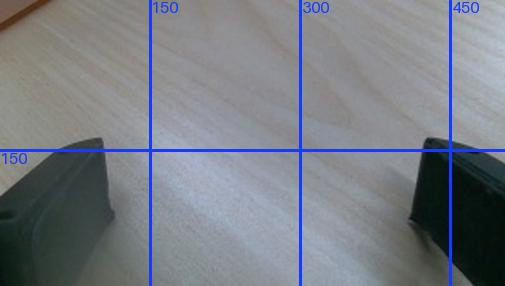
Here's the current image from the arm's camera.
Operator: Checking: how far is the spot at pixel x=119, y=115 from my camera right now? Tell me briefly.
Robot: About 5.6 inches.
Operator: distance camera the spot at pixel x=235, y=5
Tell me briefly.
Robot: About 6.6 inches.
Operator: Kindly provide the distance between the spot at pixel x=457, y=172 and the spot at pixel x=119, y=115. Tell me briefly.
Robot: Looks like 4.5 inches.
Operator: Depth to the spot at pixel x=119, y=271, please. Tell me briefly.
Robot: It's about 4.5 inches away.
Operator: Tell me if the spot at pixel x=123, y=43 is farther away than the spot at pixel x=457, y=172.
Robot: Yes
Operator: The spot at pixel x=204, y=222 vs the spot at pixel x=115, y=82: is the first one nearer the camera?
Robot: Yes
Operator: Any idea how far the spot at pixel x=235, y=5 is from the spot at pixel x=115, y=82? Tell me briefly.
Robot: Best guess: 2.6 inches.
